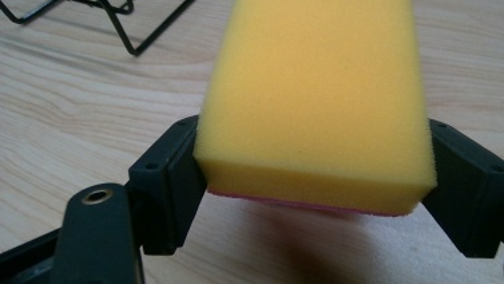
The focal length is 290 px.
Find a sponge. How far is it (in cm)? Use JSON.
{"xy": [313, 134], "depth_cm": 7.7}
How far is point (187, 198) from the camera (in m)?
0.074
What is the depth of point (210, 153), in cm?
7.6
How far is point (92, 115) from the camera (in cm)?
16.3
